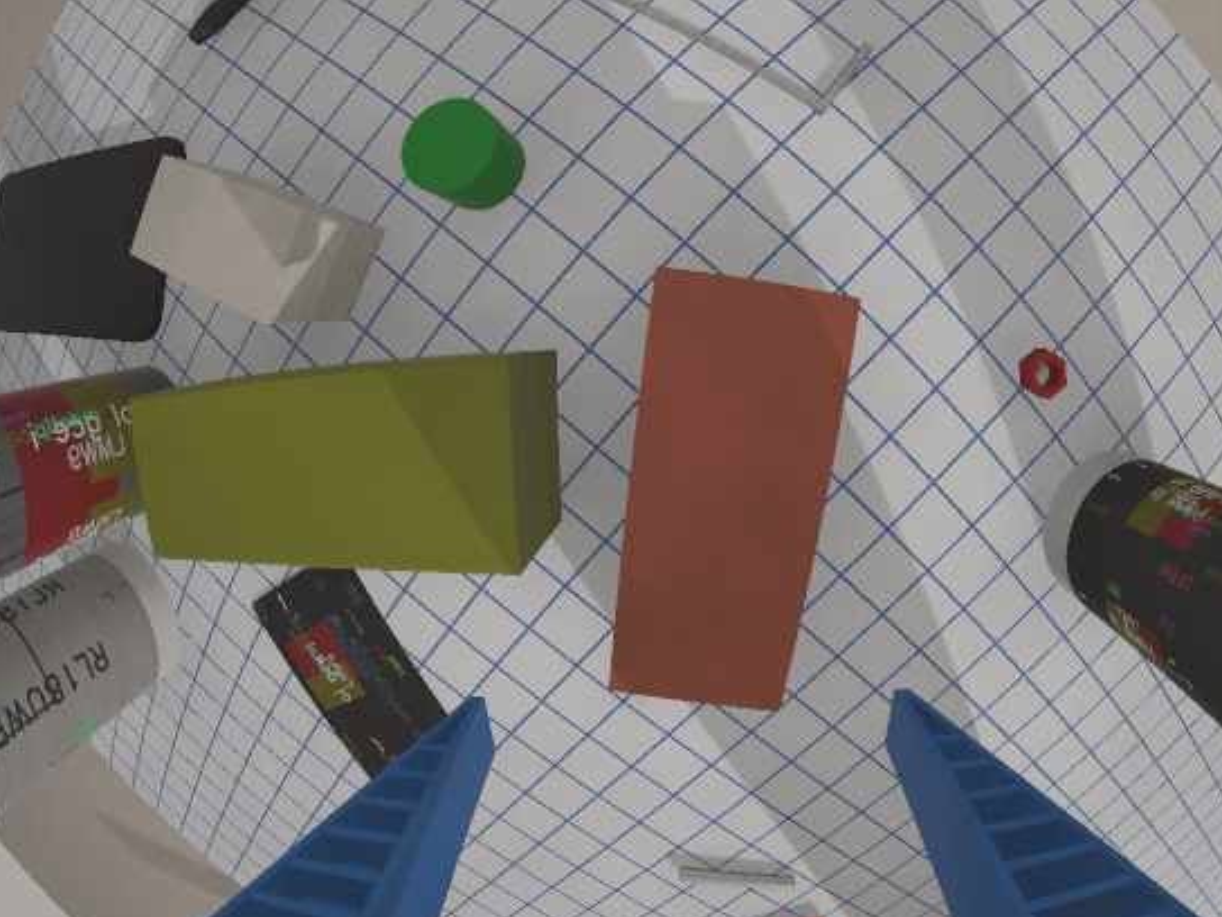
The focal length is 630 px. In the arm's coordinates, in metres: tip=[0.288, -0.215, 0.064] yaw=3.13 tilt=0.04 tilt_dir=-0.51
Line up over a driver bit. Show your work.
Driver bit: at (737, 879)
Where the gripper would land: (695, 605)
Gap right in the image ≈ 0.015 m
Gap up in the image ≈ -0.132 m
Image right, in the arm's axes = (cos(yaw), sin(yaw)) = (cos(3.13), sin(3.13)) = (-1.000, 0.012)
Image up, in the arm's axes = (-sin(yaw), cos(yaw)) = (-0.012, -1.000)
Move = gap right × image right + gap up × image up = 0.015 × (-1.000, 0.012) + (-0.132) × (-0.012, -1.000) = (-0.013, 0.132) m
Goal = tip + move = (0.288, -0.215) + (-0.013, 0.132) = (0.275, -0.083) m
Length of the move = √((-0.013)² + 0.132²) = 0.133 m
Lined up to begin with (within 0.02 m)? 0.133 ≥ 0.02, so no
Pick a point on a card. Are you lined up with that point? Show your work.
Card: at (349, 664)
Where the gripper would land: (695, 605)
Gap right in the image ≈ -0.125 m
Gap up in the image ≈ -0.039 m
Image right, in the arm's axes = (cos(yaw), sin(yaw)) = (cos(3.13), sin(3.13)) = (-1.000, 0.012)
Image up, in the arm's axes = (-sin(yaw), cos(yaw)) = (-0.012, -1.000)
Move = gap right × image right + gap up × image up = -0.125 × (-1.000, 0.012) + (-0.039) × (-0.012, -1.000) = (0.125, 0.037) m
Goal = tip + move = (0.288, -0.215) + (0.125, 0.037) = (0.413, -0.178) m
Length of the move = √(0.125² + 0.037²) = 0.130 m
Lined up (within 0.02 m)? 0.130 ≥ 0.02, so no
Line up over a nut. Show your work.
Nut: at (1054, 374)
Where the gripper would land: (695, 605)
Gap right in the image ≈ 0.105 m
Gap up in the image ≈ 0.059 m
Image right, in the arm's axes = (cos(yaw), sin(yaw)) = (cos(3.13), sin(3.13)) = (-1.000, 0.012)
Image up, in the arm's axes = (-sin(yaw), cos(yaw)) = (-0.012, -1.000)
Move = gap right × image right + gap up × image up = 0.105 × (-1.000, 0.012) + 0.059 × (-0.012, -1.000) = (-0.106, -0.058) m
Goal = tip + move = (0.288, -0.215) + (-0.106, -0.058) = (0.182, -0.273) m
Length of the move = √((-0.106)² + (-0.058)²) = 0.121 m
Lined up to begin with (within 0.02 m)? 0.121 ≥ 0.02, so no
